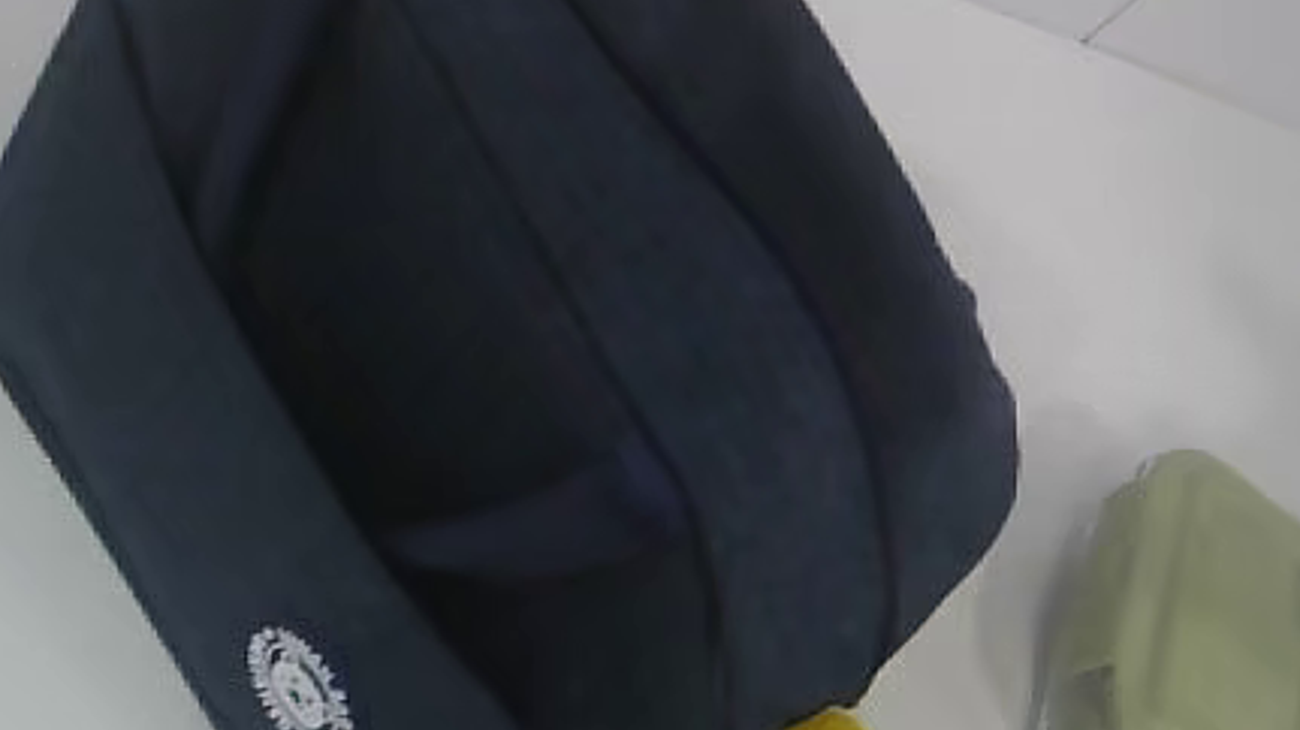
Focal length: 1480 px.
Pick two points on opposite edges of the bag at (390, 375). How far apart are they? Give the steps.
True span ≈ 21.0 cm
Edges: (110, 549), (851, 90)
Span in the image = sqrt((851 - 110)^2 + (549 - 90)^2) = 872 px
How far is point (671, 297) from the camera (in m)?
0.252
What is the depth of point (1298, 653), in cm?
51.3
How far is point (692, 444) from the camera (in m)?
0.244
